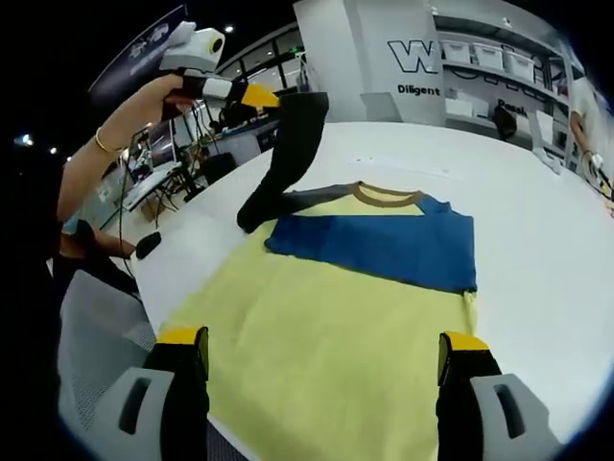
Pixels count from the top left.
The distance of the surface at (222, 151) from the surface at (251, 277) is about 2.629m.
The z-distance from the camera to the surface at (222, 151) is 2.275m.
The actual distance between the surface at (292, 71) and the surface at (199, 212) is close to 3.617m.
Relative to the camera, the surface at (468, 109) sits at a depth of 1.187m.
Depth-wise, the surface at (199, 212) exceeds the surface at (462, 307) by 0.324m.
